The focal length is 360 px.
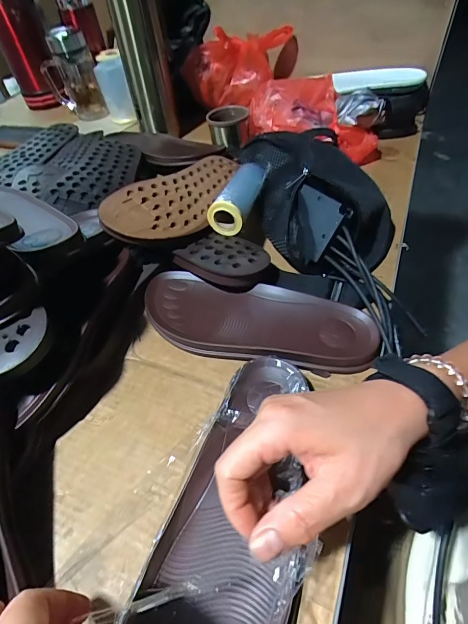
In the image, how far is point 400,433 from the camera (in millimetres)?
201

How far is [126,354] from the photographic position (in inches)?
14.87

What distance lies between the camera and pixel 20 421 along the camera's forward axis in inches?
11.53

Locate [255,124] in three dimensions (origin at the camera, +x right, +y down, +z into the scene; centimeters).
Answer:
(3.7, -32.0, 61.6)

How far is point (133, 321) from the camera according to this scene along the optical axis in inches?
15.33

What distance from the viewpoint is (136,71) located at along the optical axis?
62.6 cm

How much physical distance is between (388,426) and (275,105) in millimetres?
552

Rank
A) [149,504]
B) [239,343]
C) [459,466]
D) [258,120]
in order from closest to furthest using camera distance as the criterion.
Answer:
[459,466]
[149,504]
[239,343]
[258,120]

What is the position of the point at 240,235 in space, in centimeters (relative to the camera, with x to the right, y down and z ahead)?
(0.8, -9.4, 44.3)

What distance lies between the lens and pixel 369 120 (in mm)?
600

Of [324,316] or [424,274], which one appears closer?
[324,316]

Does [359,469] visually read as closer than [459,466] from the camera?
Yes

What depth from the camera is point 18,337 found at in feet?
0.919

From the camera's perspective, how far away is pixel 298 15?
0.618 meters

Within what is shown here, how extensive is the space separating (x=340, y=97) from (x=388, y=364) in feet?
1.735

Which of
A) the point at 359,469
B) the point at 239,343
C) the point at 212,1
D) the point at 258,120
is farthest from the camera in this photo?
the point at 212,1

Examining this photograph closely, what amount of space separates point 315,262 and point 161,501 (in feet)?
0.895

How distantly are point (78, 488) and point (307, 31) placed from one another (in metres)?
0.797

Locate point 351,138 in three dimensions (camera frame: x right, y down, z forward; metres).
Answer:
(0.184, -0.270, 0.563)

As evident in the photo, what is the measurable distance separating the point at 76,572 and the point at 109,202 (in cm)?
33.9

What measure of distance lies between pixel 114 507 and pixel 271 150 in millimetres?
452

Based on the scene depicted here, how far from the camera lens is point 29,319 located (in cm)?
29.1
